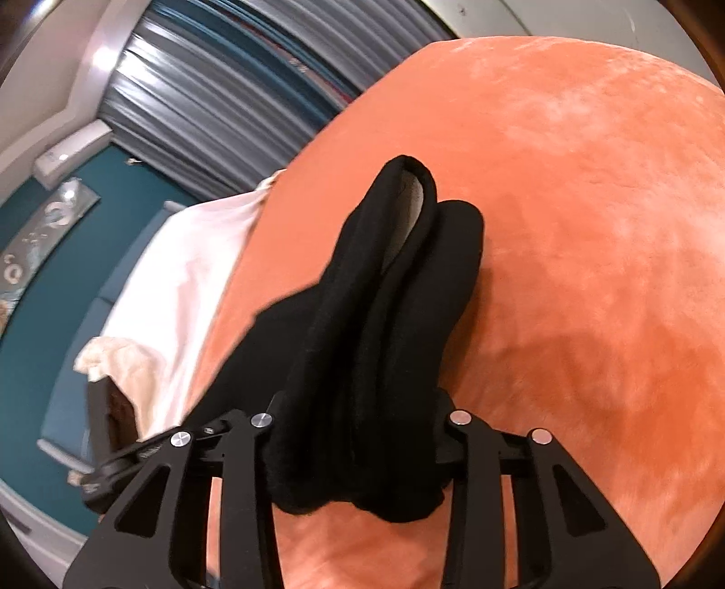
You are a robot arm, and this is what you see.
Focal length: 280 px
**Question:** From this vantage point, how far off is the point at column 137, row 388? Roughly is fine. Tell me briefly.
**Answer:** I'd estimate 572 mm.

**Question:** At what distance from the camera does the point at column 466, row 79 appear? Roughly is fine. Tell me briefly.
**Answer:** 367 mm.

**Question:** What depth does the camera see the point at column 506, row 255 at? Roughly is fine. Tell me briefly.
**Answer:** Maybe 165 mm.

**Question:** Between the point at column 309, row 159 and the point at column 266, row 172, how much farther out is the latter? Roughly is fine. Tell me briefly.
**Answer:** Roughly 1113 mm farther from the camera.

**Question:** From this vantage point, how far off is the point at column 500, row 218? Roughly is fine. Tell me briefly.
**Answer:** Around 183 mm.

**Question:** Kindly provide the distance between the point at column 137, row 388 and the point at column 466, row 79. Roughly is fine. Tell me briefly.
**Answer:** Roughly 1047 mm in a straight line.

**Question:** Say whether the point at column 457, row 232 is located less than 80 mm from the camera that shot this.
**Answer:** No

